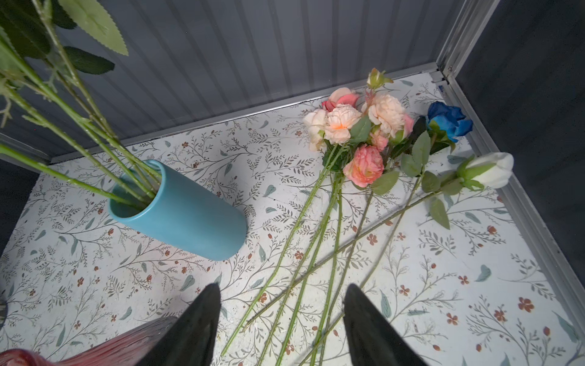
Seen from the camera, does the stem at (114,197) appear farther or closer than the blue rose at (445,115)? Answer in JSON. -> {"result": "closer"}
Keeping the peach rose at (364,169) where it is, which way must the blue vase at (187,217) be moved to reach it, right or left? Answer in JSON. -> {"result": "right"}
Quick check: is the peach rose at (364,169) less than 31 mm wide? Answer in JSON. -> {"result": false}
To bring the blue vase at (187,217) over to the blue rose at (445,115), does the robot need to move it down or up in the image? Answer in JSON. -> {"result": "up"}
Which way must the pink vase at (122,351) move to reach the blue rose at (445,115), left or right? Answer in JSON. -> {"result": "right"}
quick one: does the peach rose at (364,169) move right or left to get to the stem at (114,197)? Answer in JSON. -> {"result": "left"}
Taking the pink vase at (122,351) as the starting point, is the stem at (114,197) up or down in the frame? Answer in JSON. -> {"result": "up"}
